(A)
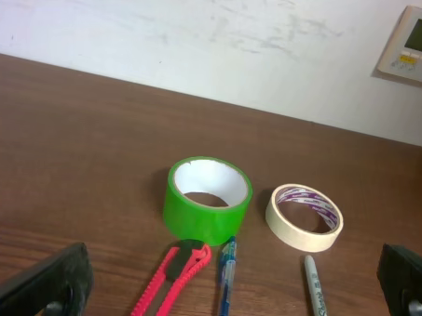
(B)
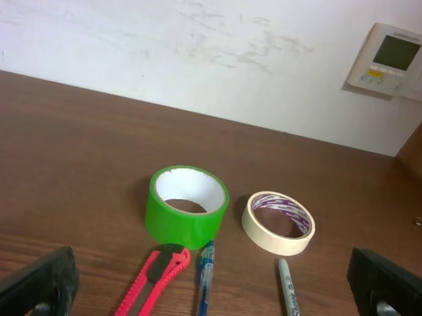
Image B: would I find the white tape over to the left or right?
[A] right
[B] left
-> A
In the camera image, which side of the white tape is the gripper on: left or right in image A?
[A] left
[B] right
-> A
